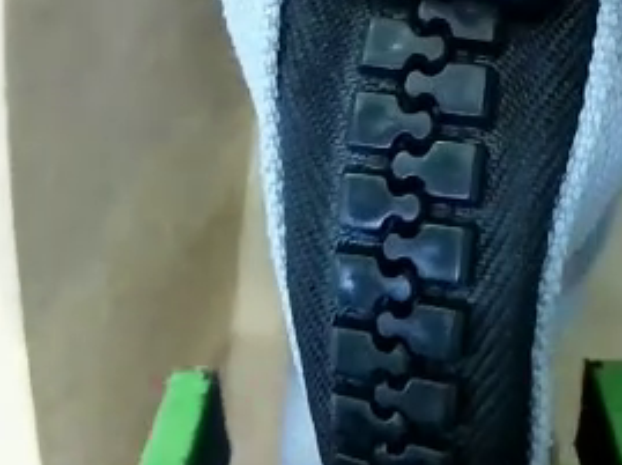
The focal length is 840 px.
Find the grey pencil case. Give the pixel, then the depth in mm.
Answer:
(415,158), 85 mm

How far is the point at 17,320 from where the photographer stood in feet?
0.484

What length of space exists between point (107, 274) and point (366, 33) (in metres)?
0.102

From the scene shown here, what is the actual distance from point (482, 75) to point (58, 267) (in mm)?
99

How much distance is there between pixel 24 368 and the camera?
154 mm

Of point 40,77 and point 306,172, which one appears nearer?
point 306,172

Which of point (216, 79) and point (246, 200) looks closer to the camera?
point (216, 79)

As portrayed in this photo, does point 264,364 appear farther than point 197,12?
Yes

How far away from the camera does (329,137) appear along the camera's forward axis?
88mm

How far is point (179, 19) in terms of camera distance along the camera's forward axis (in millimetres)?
157

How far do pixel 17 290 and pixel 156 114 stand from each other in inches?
1.76

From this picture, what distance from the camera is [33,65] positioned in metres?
0.126

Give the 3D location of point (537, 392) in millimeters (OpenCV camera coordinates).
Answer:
(27, 19, 98)

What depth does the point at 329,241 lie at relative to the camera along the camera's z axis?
90 mm

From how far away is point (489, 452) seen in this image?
0.321 feet

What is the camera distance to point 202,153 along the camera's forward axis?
0.186 metres

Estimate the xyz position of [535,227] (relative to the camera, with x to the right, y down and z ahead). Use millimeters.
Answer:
(24, 0, 87)
